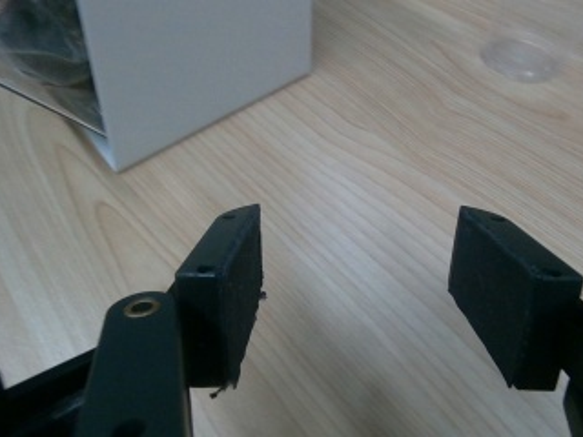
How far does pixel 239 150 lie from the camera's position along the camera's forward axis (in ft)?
0.681

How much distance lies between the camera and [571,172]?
0.191m

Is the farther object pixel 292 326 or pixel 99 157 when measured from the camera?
pixel 99 157

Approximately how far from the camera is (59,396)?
0.065 m

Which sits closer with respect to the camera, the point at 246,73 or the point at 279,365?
the point at 279,365

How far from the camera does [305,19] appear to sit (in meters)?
0.210

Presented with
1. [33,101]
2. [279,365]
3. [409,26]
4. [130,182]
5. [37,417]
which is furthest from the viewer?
[409,26]

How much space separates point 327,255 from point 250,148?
0.245 ft

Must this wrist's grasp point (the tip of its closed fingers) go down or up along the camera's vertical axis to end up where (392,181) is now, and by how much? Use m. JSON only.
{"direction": "up", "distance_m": 0.025}

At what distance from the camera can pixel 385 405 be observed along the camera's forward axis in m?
0.135

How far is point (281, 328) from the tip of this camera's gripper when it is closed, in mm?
58

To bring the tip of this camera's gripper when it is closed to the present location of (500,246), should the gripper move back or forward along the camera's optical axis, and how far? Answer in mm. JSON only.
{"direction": "back", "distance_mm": 33}

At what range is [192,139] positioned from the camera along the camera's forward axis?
0.213 meters

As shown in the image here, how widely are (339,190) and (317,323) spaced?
6.7cm

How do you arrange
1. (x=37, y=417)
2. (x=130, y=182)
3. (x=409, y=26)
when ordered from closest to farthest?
1. (x=37, y=417)
2. (x=130, y=182)
3. (x=409, y=26)

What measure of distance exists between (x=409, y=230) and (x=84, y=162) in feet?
0.537

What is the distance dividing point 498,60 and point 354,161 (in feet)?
0.401

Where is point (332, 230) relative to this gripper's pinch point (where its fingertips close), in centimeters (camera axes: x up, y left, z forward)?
(0.1, -0.2, 6.6)

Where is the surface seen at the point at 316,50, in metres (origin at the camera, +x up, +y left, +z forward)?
(0.110, -0.016, 0.257)

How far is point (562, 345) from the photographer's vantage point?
2.73 inches

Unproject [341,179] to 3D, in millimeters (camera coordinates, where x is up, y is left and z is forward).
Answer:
(19, -25, 194)

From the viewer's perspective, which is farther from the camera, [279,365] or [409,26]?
[409,26]

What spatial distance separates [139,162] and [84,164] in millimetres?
27

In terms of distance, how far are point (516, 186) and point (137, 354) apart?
0.615ft

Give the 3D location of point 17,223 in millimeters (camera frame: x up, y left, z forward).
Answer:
(-2, 124, 187)

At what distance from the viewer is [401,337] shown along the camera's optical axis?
148 mm

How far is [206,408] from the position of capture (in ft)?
0.453
